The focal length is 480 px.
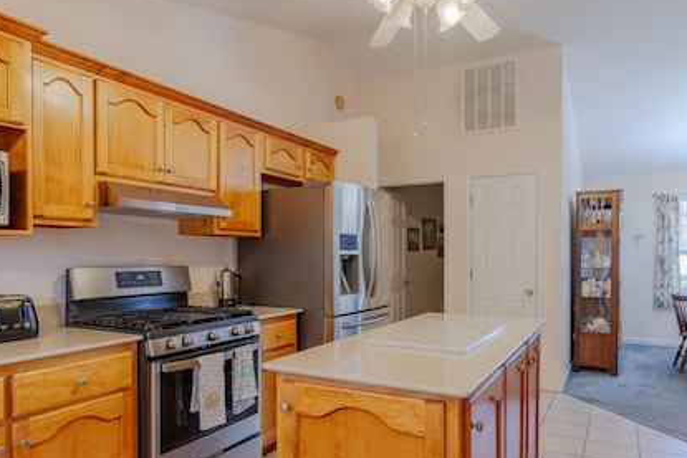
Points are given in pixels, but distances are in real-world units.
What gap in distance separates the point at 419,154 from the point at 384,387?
394cm

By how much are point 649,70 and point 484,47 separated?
159cm

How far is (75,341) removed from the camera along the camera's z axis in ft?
6.84

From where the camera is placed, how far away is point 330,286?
3263 mm

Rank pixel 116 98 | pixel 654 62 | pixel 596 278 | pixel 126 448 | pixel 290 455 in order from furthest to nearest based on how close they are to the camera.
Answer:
pixel 596 278 > pixel 654 62 > pixel 116 98 > pixel 126 448 > pixel 290 455

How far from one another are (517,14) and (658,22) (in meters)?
1.11

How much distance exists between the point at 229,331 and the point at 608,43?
13.2 ft

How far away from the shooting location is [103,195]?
2.48 meters

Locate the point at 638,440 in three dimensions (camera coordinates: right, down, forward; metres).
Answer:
(2.06, 1.48, 3.14)

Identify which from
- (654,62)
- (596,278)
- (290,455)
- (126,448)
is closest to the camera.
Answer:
(290,455)

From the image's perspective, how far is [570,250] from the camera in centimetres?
531

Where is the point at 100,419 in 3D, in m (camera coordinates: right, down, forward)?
(-1.05, 0.83, 2.04)

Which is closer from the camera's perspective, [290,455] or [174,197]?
[290,455]

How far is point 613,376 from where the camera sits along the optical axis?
16.0ft

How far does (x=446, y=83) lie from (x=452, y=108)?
272 mm

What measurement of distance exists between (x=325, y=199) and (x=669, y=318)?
5946mm

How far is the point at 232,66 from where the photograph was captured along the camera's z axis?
381 cm

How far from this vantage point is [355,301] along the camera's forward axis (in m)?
3.50

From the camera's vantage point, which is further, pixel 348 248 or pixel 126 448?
pixel 348 248

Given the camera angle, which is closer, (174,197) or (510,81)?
(174,197)

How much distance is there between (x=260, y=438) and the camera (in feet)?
9.20

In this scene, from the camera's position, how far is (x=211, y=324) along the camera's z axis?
250 cm

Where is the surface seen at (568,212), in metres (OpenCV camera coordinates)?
(2.36, -0.16, 4.90)
